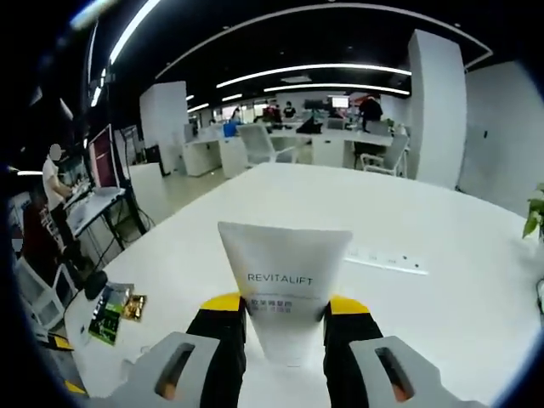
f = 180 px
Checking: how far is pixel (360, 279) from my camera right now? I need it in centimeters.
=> 28.6 cm.
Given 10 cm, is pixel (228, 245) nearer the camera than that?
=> Yes.
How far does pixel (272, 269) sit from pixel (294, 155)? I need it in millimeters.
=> 1939 mm.
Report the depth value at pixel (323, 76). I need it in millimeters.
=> 3957 mm.
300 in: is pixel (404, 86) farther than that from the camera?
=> No.
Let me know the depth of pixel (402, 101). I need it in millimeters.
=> 3199 mm.
